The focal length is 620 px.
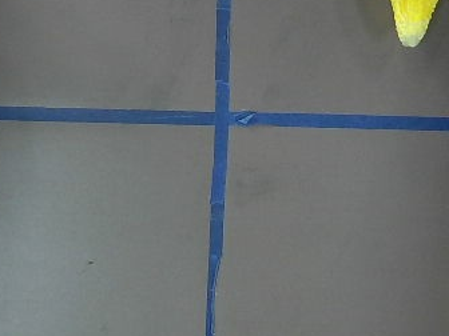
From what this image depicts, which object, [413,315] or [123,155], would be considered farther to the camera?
[413,315]

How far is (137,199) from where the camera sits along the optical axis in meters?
0.450

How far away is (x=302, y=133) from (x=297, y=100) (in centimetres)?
2.4

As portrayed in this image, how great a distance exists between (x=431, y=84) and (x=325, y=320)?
0.629 ft

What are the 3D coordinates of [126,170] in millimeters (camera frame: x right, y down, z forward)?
(-71, 1, 447)

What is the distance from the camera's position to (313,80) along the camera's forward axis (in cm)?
44.6

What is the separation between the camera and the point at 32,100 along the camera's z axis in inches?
17.18

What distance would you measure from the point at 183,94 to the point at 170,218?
3.60 inches

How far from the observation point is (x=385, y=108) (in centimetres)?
45.2

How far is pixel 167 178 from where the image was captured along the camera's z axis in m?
0.449

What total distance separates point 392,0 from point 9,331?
364 millimetres

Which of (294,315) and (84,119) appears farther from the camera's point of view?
(294,315)

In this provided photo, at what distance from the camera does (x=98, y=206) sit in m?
0.449

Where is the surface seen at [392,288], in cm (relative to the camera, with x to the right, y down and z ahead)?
(12.7, 9.2, 47.1)

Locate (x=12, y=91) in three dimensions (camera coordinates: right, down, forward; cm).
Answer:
(-15.0, -5.5, 43.4)

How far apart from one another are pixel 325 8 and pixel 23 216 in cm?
26.4

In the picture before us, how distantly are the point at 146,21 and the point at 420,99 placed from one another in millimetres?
204

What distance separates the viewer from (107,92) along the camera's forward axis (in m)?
0.438

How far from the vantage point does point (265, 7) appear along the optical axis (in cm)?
43.7

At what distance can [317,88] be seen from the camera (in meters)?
0.447
